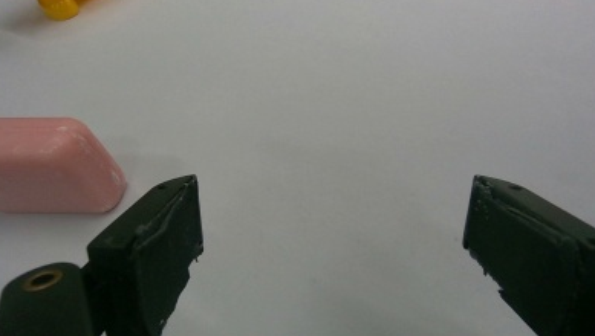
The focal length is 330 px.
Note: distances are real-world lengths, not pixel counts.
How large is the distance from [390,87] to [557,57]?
0.438 ft

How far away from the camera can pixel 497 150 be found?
19.5cm

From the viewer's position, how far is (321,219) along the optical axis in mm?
173

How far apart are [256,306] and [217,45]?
0.229 metres

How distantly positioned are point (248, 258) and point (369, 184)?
77mm

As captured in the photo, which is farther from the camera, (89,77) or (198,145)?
(89,77)

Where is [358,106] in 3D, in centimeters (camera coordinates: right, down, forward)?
(4.2, -4.2, 22.7)

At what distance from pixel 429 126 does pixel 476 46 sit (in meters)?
0.106

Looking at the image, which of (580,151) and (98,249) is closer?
(98,249)

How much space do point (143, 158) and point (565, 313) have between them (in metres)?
0.213

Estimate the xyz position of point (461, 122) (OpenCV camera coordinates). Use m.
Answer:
(0.105, -0.029, 0.210)

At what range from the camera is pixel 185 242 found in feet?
0.274

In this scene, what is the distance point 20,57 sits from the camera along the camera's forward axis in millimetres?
301

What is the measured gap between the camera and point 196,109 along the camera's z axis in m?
0.237

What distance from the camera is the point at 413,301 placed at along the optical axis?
0.472 feet

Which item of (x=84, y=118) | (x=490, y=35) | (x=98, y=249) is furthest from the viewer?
(x=490, y=35)

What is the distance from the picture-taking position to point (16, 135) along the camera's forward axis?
15.0 centimetres

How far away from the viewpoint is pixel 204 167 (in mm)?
202

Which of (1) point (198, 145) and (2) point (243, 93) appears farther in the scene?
(2) point (243, 93)

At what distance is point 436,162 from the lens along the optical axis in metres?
0.191

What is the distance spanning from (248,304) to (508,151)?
169 mm

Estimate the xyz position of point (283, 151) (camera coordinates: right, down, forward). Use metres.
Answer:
(-0.008, -0.010, 0.205)

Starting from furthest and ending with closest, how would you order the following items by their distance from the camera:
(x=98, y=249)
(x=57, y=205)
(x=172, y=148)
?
(x=172, y=148)
(x=57, y=205)
(x=98, y=249)
